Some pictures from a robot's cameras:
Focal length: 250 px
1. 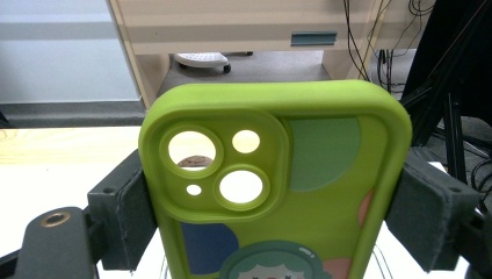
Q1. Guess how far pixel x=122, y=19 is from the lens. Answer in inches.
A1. 44.9 in

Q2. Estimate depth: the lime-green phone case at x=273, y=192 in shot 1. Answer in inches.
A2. 3.1 in

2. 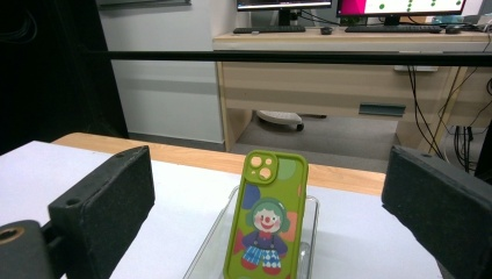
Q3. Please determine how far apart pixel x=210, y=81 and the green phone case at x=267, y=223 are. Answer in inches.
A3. 53.4 in

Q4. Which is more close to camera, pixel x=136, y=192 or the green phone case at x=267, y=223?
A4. pixel x=136, y=192

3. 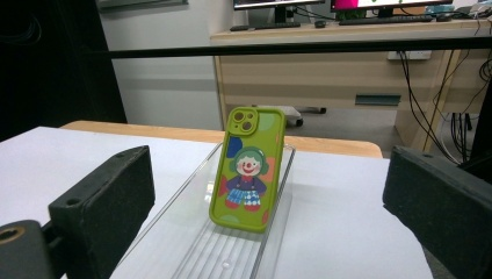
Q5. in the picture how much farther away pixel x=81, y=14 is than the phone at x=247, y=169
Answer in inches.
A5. 41.8 in

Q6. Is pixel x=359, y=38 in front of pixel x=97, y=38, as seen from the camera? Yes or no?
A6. yes

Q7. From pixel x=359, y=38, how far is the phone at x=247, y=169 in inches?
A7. 46.7 in

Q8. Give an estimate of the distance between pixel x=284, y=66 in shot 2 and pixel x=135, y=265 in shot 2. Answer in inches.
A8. 49.3 in

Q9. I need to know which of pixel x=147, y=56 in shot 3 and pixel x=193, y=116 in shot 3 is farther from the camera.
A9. pixel x=193, y=116 in shot 3

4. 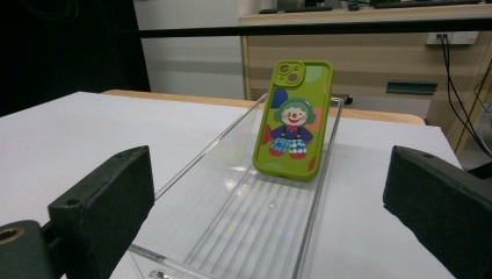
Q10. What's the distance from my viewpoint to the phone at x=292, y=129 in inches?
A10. 11.4 in

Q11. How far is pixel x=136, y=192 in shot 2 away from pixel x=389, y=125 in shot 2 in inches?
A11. 90.7 in

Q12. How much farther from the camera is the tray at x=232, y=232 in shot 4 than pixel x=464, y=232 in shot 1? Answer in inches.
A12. 6.2 in

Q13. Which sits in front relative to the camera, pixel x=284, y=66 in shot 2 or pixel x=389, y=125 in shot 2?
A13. pixel x=284, y=66 in shot 2

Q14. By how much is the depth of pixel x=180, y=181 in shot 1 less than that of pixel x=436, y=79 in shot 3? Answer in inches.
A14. 44.4 in

